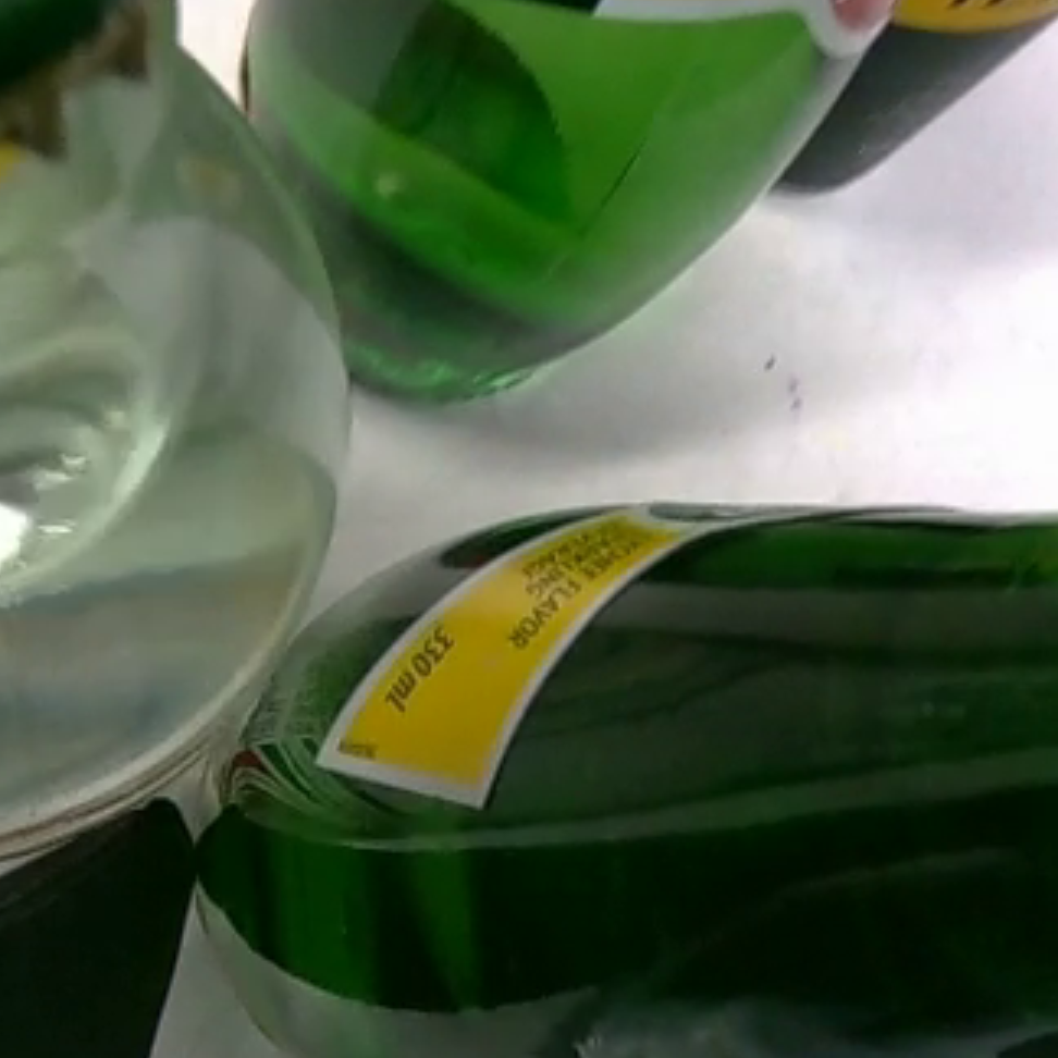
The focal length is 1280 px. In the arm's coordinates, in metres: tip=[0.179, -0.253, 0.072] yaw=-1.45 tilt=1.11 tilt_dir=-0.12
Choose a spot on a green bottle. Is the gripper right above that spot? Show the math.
Green bottle: pixel (648, 831)
Spot straight below the gripper: (386, 862)
Error right in the image ≈ -0.014 m, ignoring height (the point only appears right of the landing spot because of the viewpoint)
Error up in the image ≈ -0.002 m
Image right, in the arm's axes = (cos(yaw), sin(yaw)) = (cos(-1.45), sin(-1.45)) = (0.121, -0.993)
Image up, in the arm's axes = (-sin(yaw), cos(yaw)) = (0.993, 0.121)
Move = error right × image right + error up × image up = -0.014 × (0.121, -0.993) + (-0.002) × (0.993, 0.121) = (-0.004, 0.014) m
Goal = tip + move = (0.179, -0.253) + (-0.004, 0.014) = (0.175, -0.239) m
Distance to move = √((-0.004)² + 0.014²) = 0.015 m
Lined up (within 0.02 m)? 0.015 < 0.02, so yes
